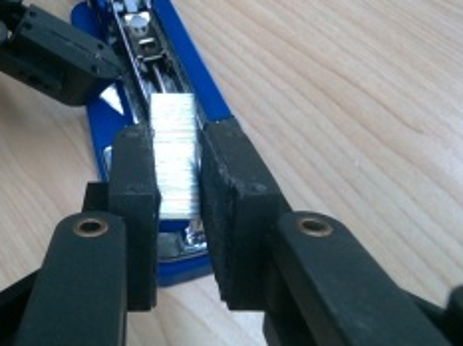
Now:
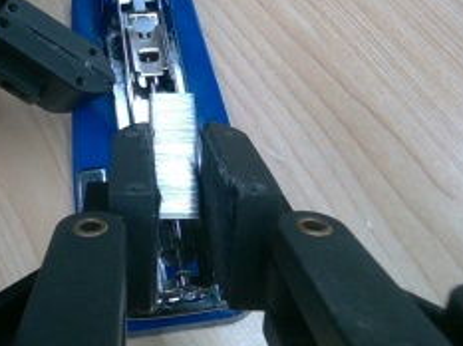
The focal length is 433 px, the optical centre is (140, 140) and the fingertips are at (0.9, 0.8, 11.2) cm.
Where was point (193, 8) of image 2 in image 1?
[176, 13]
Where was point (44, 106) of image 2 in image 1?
[64, 99]
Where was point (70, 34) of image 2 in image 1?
[81, 33]
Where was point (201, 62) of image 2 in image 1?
[191, 55]
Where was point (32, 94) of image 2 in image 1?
[55, 86]
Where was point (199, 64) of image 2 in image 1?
[190, 56]
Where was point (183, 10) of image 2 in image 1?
[168, 14]
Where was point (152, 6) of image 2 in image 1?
[142, 9]
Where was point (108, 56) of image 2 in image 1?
[112, 51]
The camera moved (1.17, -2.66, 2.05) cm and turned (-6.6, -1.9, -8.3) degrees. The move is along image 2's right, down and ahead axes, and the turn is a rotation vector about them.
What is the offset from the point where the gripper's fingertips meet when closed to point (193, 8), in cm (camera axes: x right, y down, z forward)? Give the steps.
In image 1: (176, 13)
Lens distortion: small
Corrected for the turn = (176, 13) rotated by (6.6, 1.9, 8.3) degrees = (215, -36)
Disparity in y = -36 − 8 = -44 px
Pixels from centre = -36 − 140 = -176 px
Depth = (focal length × move down − pixels from centre × move ahead) ÷ disparity = (433 × (-2.66) − (-176) × 2.05) ÷ (-44) = (-1151.78 − (-360.8)) ÷ (-44) = -790.98 ÷ (-44) = 18.0 cm
Right of the camera = (x − centre x) × depth ÷ focal length = (193 − 140) × 18.0 ÷ 433 = 2.2 cm
Down from the camera = (y − centre y) × depth ÷ focal length = (8 − 140) × 18.0 ÷ 433 = -5.5 cm
From the fingertips = (right, down, depth) − fingertips = (2.2, -5.5, 18.0) − (0.9, 0.8, 11.2) = (1.3, -6.3, 6.8) cm
Would the fingertips close on that exact spot? no
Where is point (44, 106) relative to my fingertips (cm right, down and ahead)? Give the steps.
In image 1: (64, 99)
Lens distortion: small
Corrected for the turn = (64, 99) rotated by (6.6, 1.9, 8.3) degrees = (88, 39)
Disparity in y = 39 − 106 = -67 px
Pixels from centre = 39 − 140 = -101 px
Depth = (focal length × move down − pixels from centre × move ahead) ÷ disparity = (433 × (-2.66) − (-101) × 2.05) ÷ (-67) = (-1151.78 − (-207.05)) ÷ (-67) = -944.73 ÷ (-67) = 14.1 cm
Right of the camera = (x − centre x) × depth ÷ focal length = (44 − 140) × 14.1 ÷ 433 = -3.1 cm
Down from the camera = (y − centre y) × depth ÷ focal length = (106 − 140) × 14.1 ÷ 433 = -1.1 cm
From the fingertips = (right, down, depth) − fingertips = (-3.1, -1.1, 14.1) − (0.9, 0.8, 11.2) = (-4.0, -1.9, 2.9) cm
Would the fingertips close on that exact spot? no
